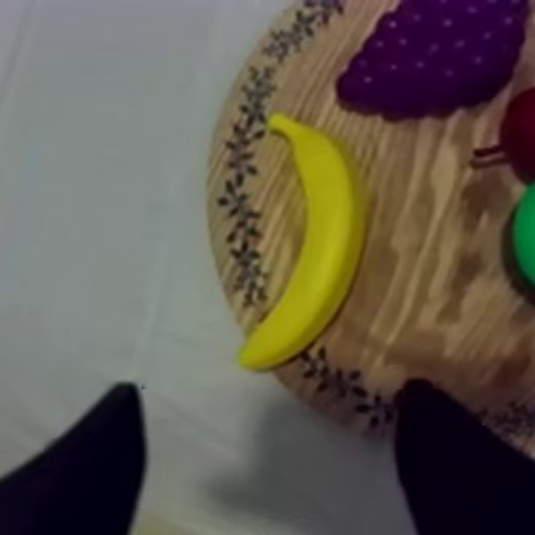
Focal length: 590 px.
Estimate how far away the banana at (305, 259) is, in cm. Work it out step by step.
Real size: about 13.2 cm
Edges: (293, 356), (322, 134)
Size in pixels = sqrt((322 - 293)^2 + (356 - 134)^2) = 224 px
Depth = focal length * real size / size in pixels = 590 * 13.2 / 224 = 34.8 cm
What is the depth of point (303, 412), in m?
0.373
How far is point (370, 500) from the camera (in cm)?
35.7
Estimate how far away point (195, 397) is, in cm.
39.9
